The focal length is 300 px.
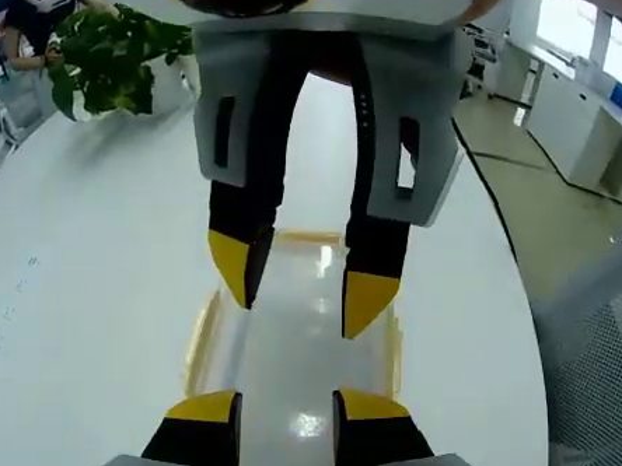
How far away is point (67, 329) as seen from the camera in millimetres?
222

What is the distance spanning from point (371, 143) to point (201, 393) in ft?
0.695

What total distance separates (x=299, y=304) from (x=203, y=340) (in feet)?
0.285

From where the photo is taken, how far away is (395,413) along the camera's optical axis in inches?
3.21

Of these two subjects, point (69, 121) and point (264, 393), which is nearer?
point (264, 393)

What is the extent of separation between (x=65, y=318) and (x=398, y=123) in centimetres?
34.9

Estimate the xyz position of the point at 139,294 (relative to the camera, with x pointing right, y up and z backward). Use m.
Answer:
(-0.168, -0.058, -0.252)

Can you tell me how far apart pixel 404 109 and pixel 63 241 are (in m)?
0.431

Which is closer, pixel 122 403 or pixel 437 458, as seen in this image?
pixel 437 458

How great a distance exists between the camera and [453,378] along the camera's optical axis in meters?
0.198

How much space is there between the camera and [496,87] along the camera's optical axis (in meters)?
2.490

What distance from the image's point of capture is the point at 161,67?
17.58 inches

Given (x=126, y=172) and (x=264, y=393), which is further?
(x=126, y=172)

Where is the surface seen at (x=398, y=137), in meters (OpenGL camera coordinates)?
(0.028, 0.030, -0.088)

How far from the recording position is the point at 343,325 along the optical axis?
5.40 inches

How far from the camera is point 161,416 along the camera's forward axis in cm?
17.8

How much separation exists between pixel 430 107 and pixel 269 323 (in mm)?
206

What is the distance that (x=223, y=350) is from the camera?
219 millimetres

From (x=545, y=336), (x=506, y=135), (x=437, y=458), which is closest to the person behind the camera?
(x=437, y=458)

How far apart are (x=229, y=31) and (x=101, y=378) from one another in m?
0.278

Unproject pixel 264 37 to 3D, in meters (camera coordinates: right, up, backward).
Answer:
(-0.014, 0.063, -0.079)

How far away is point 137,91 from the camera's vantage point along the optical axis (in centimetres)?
43.5

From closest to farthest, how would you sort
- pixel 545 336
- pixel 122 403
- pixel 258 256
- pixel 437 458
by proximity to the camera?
pixel 437 458 → pixel 258 256 → pixel 122 403 → pixel 545 336
